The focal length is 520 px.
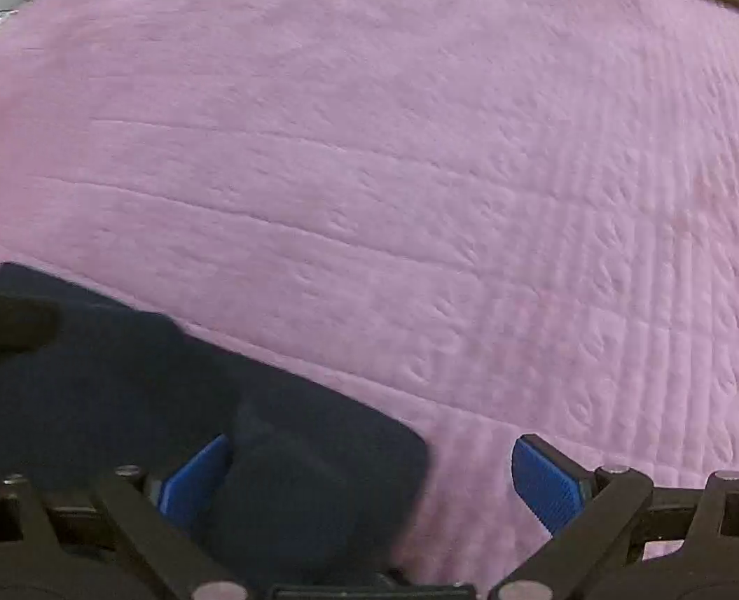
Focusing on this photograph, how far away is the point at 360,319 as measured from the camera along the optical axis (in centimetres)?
19.5

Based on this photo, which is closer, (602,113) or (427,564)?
(427,564)

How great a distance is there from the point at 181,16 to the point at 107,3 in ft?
0.59

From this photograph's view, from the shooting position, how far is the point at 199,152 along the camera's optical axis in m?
0.27

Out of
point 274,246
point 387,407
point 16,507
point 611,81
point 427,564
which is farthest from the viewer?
point 611,81

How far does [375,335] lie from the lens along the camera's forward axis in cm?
19.1

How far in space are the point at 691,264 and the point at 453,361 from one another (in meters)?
0.12

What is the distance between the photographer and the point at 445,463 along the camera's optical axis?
157 mm

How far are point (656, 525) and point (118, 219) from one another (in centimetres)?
26.3

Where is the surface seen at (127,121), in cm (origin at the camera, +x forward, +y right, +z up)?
(30.6, -16.0, 11.9)

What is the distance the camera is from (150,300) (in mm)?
212

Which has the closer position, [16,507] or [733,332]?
[16,507]

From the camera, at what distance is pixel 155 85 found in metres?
0.33

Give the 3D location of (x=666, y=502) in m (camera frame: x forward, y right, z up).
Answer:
(0.081, 0.055, -0.037)

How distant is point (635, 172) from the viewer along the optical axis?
0.766 feet

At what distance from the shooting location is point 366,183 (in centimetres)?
24.1

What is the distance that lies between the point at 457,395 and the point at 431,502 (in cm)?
4.0

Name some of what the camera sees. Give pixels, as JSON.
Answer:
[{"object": "garment", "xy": [102, 408]}]
